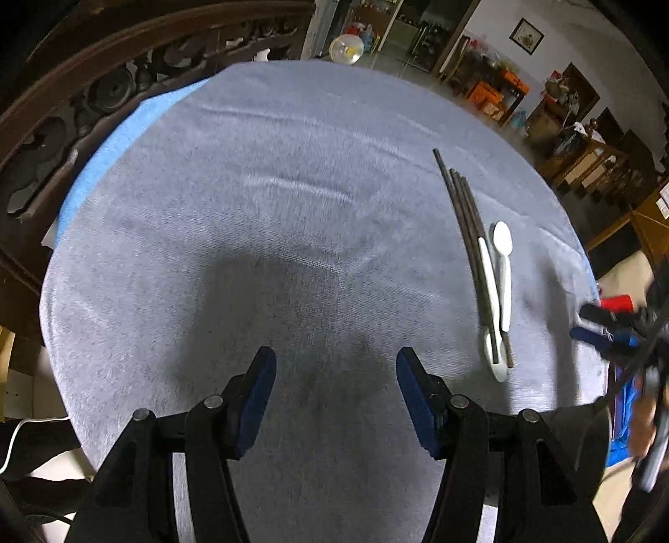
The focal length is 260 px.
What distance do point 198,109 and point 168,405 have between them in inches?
12.16

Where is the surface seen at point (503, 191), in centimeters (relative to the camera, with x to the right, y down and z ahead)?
(26.8, -15.2, 32.2)

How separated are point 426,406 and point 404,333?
0.330ft

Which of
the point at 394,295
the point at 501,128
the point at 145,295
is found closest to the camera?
the point at 145,295

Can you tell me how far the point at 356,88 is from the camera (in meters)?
0.340

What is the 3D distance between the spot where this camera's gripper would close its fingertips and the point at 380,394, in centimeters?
5.1

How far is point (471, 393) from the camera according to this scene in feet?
0.556

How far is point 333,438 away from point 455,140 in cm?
45.0

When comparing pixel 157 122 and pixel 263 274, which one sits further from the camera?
pixel 157 122

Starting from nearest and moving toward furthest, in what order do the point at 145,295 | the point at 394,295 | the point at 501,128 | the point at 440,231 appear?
the point at 145,295, the point at 394,295, the point at 440,231, the point at 501,128

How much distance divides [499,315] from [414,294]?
3.49 inches

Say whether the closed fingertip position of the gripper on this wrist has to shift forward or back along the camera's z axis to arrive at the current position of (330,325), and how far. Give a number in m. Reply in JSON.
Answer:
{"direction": "forward", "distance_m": 0.034}

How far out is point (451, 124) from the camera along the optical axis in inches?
15.14

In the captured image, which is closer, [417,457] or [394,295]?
[417,457]

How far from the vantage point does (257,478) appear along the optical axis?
0.373 feet

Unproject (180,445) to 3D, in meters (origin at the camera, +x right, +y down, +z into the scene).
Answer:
(-0.052, 0.053, 0.063)

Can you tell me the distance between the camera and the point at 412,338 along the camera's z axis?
0.577ft

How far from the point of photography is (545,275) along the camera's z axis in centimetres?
27.0

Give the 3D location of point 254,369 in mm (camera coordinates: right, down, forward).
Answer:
(-32, 33, 97)

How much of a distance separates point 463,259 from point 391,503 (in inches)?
8.57

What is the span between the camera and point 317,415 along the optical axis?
0.139 m

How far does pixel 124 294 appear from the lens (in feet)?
0.431

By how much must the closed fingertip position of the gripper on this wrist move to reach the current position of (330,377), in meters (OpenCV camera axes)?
(-0.002, 0.020, 0.020)

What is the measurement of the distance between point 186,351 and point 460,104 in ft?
12.772

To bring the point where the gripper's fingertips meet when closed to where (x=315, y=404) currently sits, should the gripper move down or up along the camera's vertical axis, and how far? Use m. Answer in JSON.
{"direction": "down", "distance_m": 0.035}

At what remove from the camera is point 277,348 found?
0.490 feet

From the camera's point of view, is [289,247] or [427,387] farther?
[289,247]
